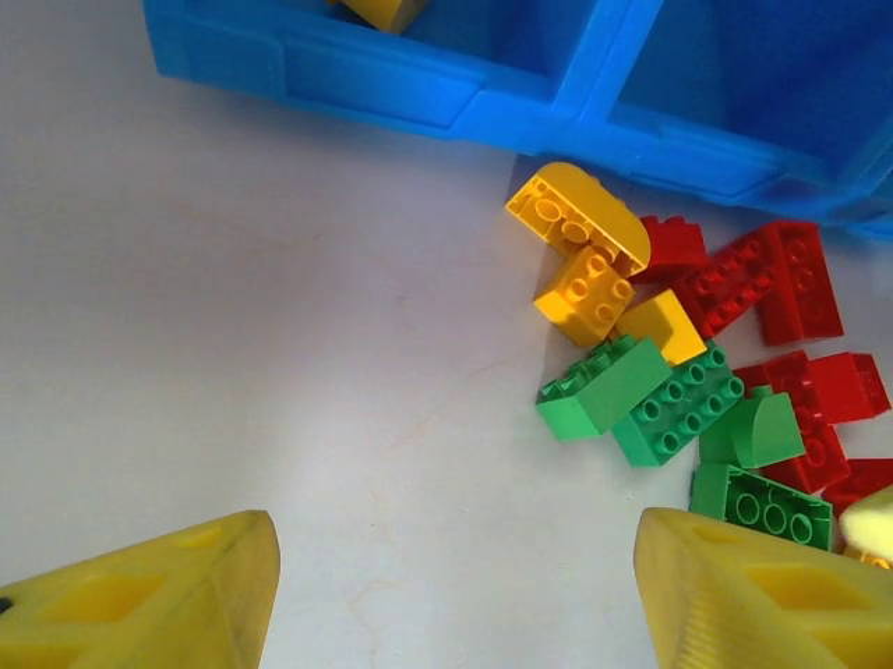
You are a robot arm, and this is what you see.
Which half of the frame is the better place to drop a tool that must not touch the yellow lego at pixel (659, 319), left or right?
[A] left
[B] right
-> [A]
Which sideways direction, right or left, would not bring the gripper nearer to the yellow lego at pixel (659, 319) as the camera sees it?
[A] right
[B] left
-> [B]
